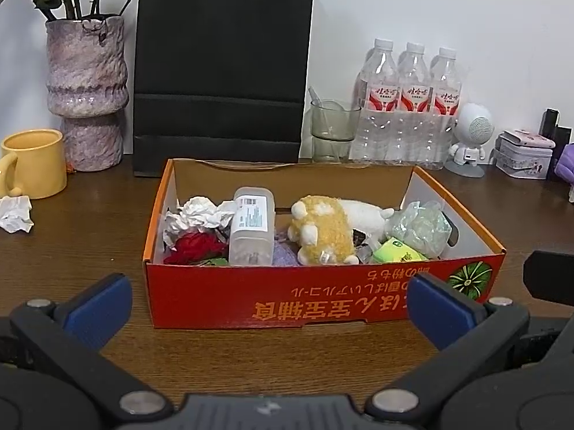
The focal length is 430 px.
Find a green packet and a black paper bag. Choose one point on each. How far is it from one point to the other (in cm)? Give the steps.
Green packet: pixel (397, 250), depth ≈ 43.9 cm
Black paper bag: pixel (224, 61), depth ≈ 61.1 cm
Offset in the image plane ≈ 31.6 cm
Depth offset = 61.1 − 43.9 = 17.2 cm
Straight-line distance = √(offset in the image plane² + depth offset²) = √(31.6² + 17.2²) = 36.0 cm
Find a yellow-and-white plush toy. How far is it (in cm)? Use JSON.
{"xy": [331, 226], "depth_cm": 43.6}
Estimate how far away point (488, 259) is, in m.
0.36
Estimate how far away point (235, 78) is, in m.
0.62
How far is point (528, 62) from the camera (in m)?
0.77
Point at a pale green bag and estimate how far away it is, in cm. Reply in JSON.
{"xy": [423, 226], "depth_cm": 46.0}
